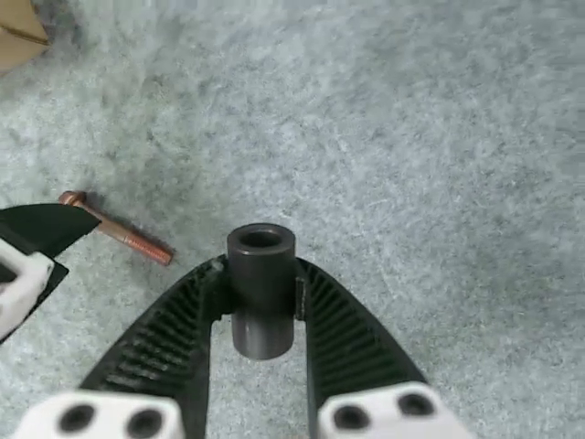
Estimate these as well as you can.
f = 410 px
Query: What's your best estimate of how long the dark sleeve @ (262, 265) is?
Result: 1.7 inches.
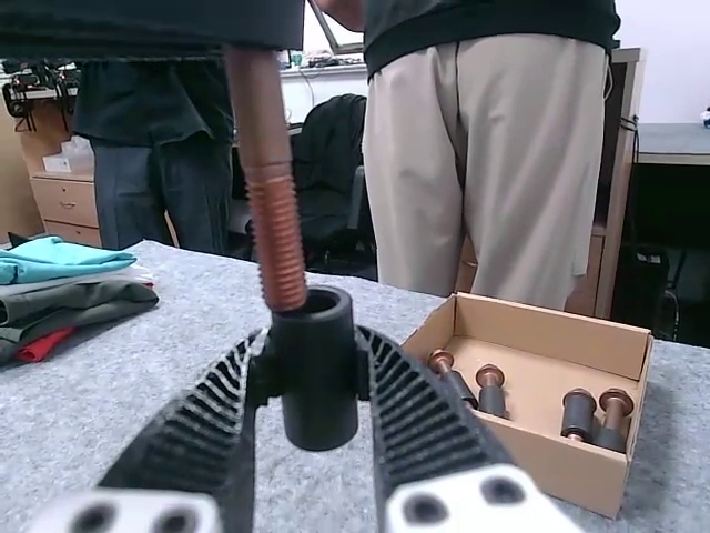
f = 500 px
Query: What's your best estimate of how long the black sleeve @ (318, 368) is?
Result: 1.6 inches.
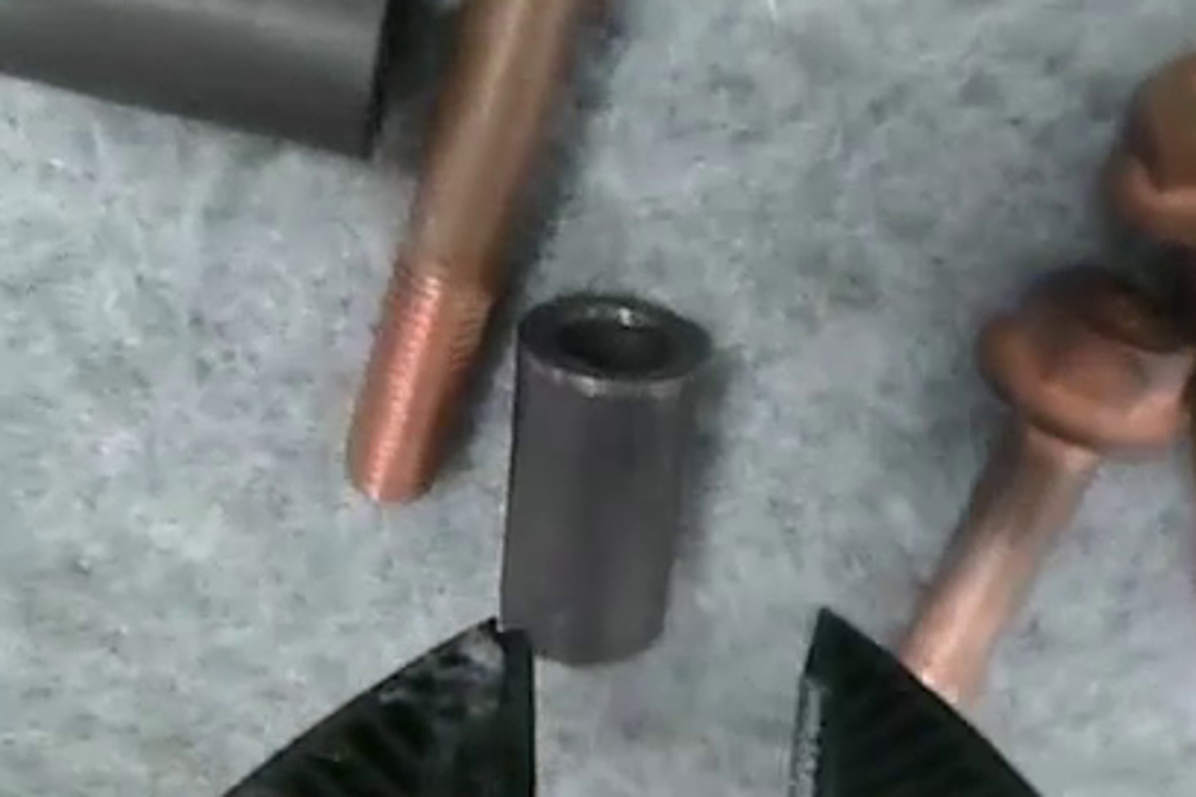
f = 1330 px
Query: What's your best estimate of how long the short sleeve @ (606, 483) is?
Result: 1.6 inches.
